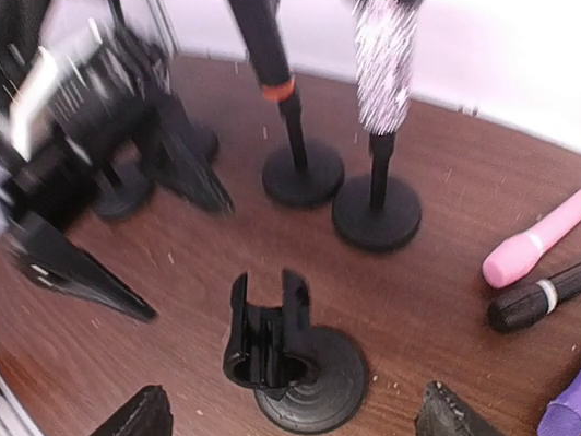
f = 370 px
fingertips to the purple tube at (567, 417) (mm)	322
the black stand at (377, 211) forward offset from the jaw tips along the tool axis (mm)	329
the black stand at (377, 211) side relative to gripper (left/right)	right
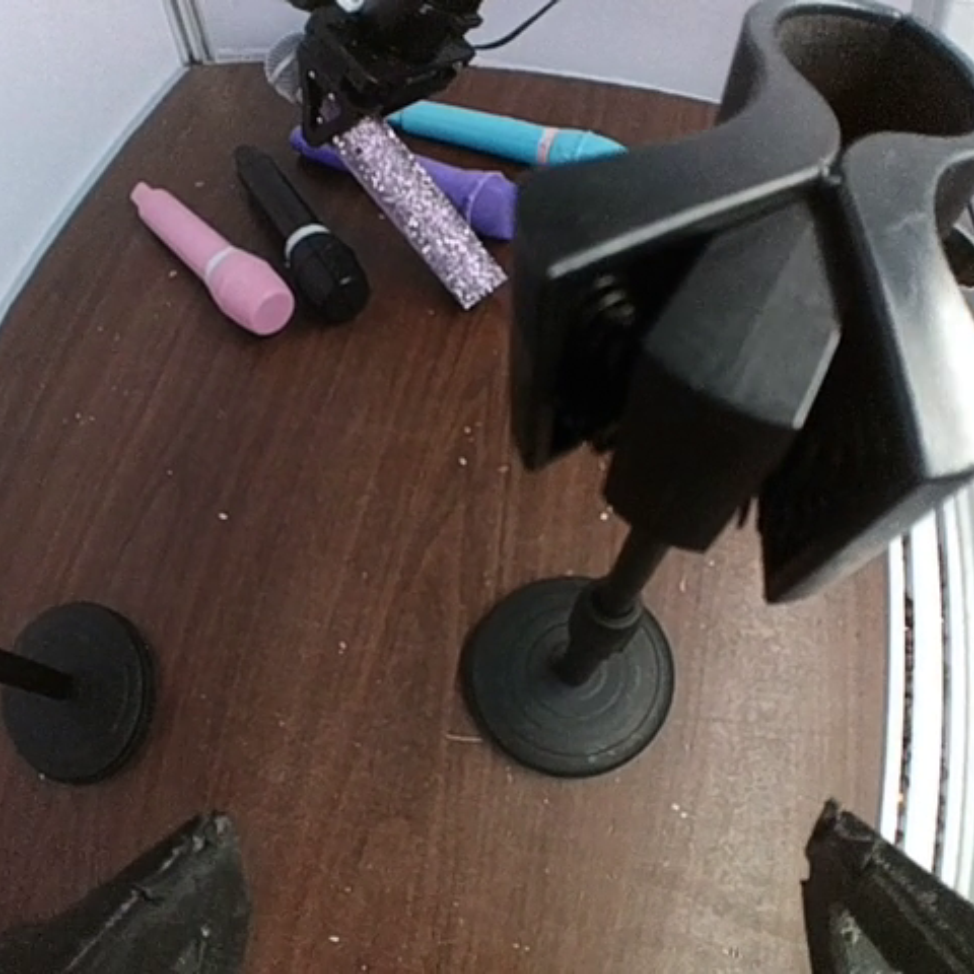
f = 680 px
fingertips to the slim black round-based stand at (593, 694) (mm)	254
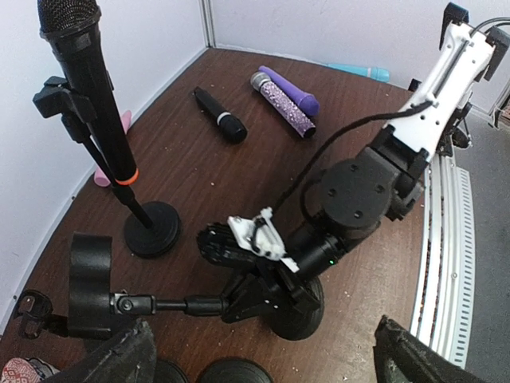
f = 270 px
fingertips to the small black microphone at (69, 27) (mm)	219
